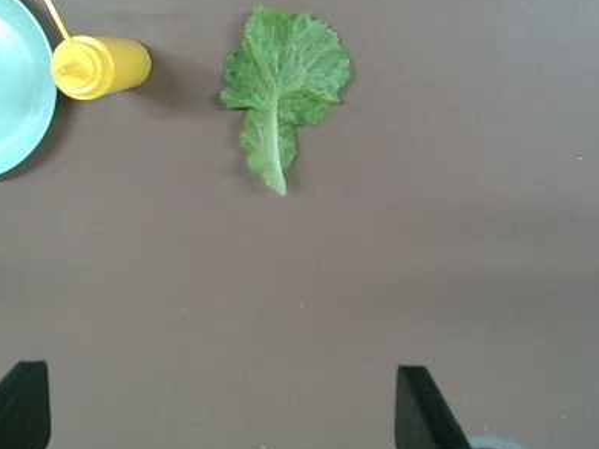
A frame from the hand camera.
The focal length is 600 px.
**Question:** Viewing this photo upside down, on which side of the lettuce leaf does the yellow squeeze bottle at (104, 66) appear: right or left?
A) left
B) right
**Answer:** B) right

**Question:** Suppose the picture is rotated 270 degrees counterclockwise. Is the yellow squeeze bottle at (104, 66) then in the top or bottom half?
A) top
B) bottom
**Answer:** A) top

